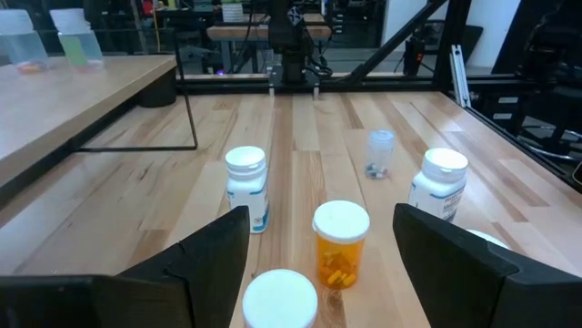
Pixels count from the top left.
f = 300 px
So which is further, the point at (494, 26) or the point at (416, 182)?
Farther: the point at (494, 26)
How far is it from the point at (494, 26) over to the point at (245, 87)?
roughly 3583 mm
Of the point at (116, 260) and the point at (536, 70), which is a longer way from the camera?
I'd go with the point at (536, 70).
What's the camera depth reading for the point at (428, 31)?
Estimated at 738 mm.
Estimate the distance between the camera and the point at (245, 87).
The point at (245, 87) sits about 710 mm away.
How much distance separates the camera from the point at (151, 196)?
It's roughly 374 mm from the lens.
